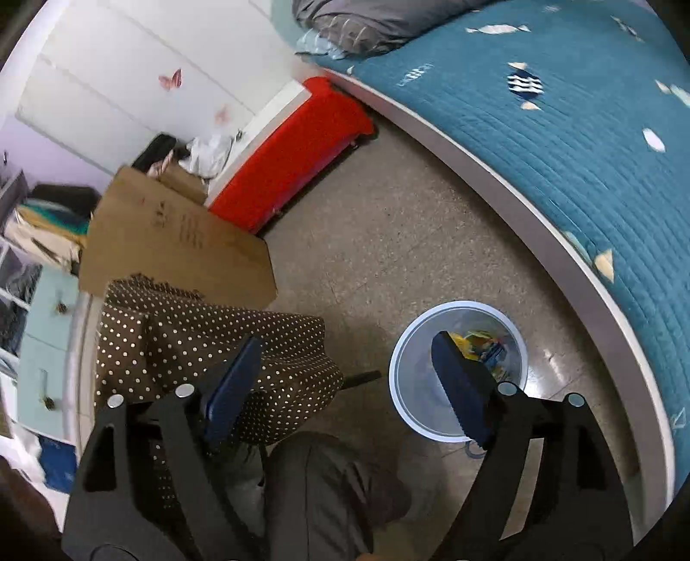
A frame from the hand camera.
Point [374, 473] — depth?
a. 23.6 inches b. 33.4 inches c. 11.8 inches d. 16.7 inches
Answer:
c
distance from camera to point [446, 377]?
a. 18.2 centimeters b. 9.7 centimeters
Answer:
b
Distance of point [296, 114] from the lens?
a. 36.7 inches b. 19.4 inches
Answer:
a
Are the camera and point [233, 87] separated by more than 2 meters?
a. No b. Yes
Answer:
a
